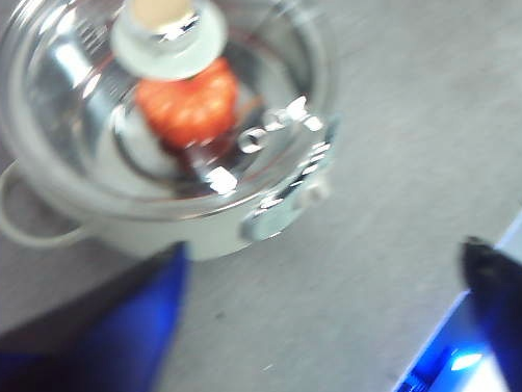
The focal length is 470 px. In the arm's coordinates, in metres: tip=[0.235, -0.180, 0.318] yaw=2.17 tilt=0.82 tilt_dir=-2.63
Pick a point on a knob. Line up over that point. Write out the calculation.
Knob: at (169, 22)
Spot straight below the gripper: (294, 346)
Error right in the image ≈ -0.088 m
Error up in the image ≈ 0.173 m
Image right, in the arm's axes = (cos(yaw), sin(yaw)) = (cos(2.17), sin(2.17)) = (-0.564, 0.826)
Image up, in the arm's axes = (-sin(yaw), cos(yaw)) = (-0.826, -0.564)
Move = error right * image right + error up * image up = -0.088 * (-0.564, 0.826) + 0.173 * (-0.826, -0.564) = (-0.093, -0.170) m
Goal = tip + move = (0.235, -0.180) + (-0.093, -0.170) = (0.142, -0.350) m
Length of the move = sqrt((-0.093)^2 + (-0.170)^2) = 0.194 m
Lined up already (within 0.02 m)? 0.194 >= 0.02, so no
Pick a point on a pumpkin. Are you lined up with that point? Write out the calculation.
Pumpkin: at (189, 104)
Spot straight below the gripper: (294, 346)
Error right in the image ≈ -0.093 m
Error up in the image ≈ 0.175 m
Image right, in the arm's axes = (cos(yaw), sin(yaw)) = (cos(2.17), sin(2.17)) = (-0.564, 0.826)
Image up, in the arm's axes = (-sin(yaw), cos(yaw)) = (-0.826, -0.564)
Move = error right * image right + error up * image up = -0.093 * (-0.564, 0.826) + 0.175 * (-0.826, -0.564) = (-0.092, -0.176) m
Goal = tip + move = (0.235, -0.180) + (-0.092, -0.176) = (0.143, -0.356) m
Length of the move = sqrt((-0.092)^2 + (-0.176)^2) = 0.199 m
Lined up (within 0.02 m)? 0.199 >= 0.02, so no
